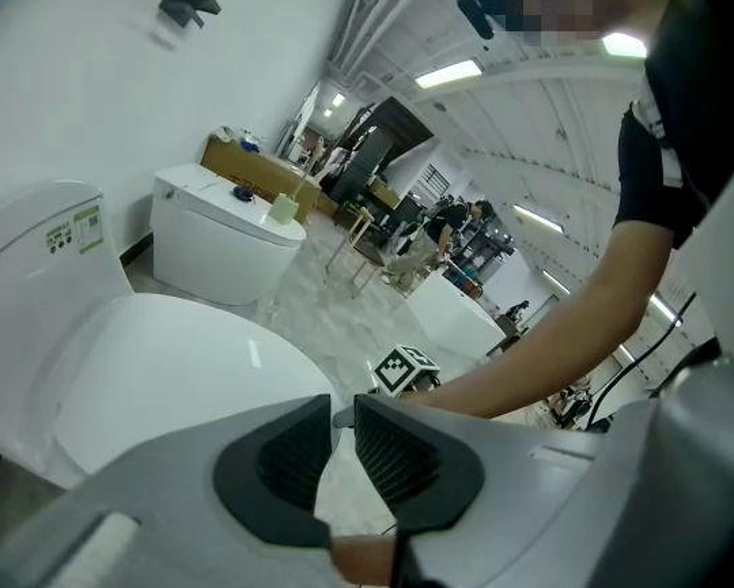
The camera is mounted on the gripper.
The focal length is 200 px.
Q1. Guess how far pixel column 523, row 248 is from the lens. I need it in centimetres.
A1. 484.7 centimetres

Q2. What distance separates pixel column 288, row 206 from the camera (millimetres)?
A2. 845 millimetres

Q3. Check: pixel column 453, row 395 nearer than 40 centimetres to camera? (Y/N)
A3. Y

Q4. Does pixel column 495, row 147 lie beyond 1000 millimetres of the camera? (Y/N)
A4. Y

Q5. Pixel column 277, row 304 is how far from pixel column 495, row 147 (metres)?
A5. 4.425 metres

